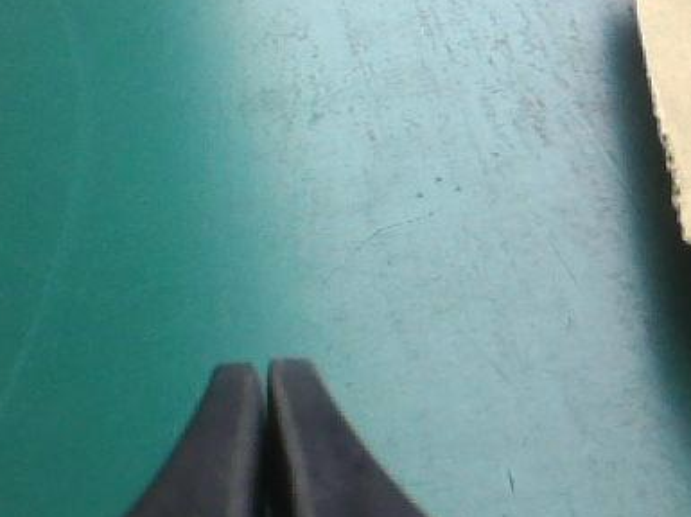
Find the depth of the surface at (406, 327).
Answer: about 0.346m
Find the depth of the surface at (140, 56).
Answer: about 0.502m
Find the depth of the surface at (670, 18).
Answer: about 0.394m
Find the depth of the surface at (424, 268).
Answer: about 0.367m
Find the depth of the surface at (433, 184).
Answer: about 0.402m
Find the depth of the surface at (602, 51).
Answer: about 0.461m
